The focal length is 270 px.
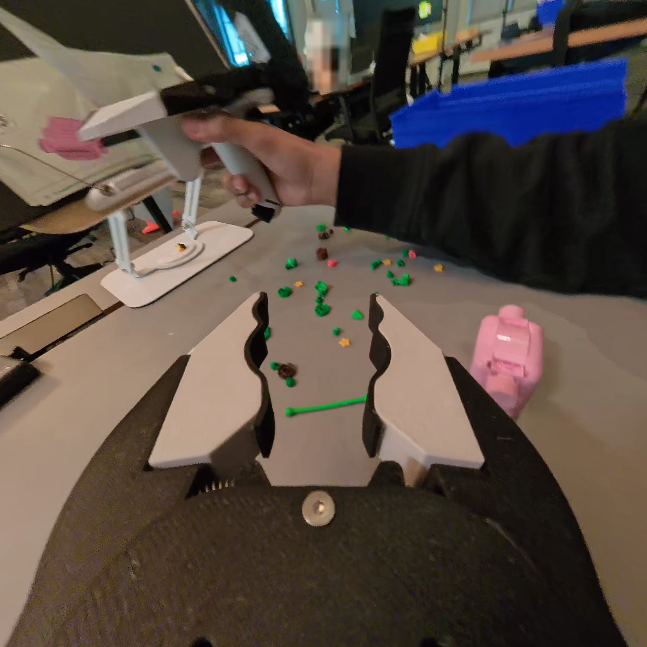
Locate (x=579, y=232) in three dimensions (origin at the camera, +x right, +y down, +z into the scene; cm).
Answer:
(21.2, -7.6, 22.4)

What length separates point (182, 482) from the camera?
58mm

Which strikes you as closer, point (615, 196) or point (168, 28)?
point (615, 196)

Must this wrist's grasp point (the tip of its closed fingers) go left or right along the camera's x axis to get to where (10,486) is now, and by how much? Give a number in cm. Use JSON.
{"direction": "left", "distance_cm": 24.9}

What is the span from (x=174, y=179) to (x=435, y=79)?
570.0 cm

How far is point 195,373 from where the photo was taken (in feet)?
0.278

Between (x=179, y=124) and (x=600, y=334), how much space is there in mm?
376

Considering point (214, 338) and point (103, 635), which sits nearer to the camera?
point (103, 635)

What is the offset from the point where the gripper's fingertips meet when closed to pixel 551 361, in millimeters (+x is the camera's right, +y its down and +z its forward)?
(172, 43, 53)

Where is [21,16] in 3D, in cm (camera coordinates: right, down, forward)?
(-27.8, -28.3, 25.0)

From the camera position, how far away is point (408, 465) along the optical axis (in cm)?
6.7

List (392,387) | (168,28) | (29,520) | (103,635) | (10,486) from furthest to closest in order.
(168,28), (10,486), (29,520), (392,387), (103,635)

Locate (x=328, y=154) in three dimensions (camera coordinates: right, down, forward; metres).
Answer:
(0.005, -0.168, 0.270)

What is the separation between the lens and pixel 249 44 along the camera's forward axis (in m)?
0.242

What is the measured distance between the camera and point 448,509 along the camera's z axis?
50 mm

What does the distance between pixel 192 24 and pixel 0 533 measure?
616mm

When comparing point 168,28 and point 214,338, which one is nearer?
point 214,338

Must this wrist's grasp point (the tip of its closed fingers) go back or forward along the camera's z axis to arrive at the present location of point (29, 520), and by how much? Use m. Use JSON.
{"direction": "forward", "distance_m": 0.042}

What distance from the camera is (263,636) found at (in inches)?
1.46

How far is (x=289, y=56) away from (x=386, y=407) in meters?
0.310

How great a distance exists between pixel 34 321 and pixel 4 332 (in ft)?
0.139

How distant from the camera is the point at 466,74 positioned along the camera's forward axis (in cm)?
463.2

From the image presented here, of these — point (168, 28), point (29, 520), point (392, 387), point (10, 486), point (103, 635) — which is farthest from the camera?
point (168, 28)

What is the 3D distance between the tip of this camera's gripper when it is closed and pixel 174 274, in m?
0.353

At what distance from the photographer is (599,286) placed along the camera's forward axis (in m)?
0.235

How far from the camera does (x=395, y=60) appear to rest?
5.907ft

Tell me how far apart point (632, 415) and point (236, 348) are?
0.790 feet
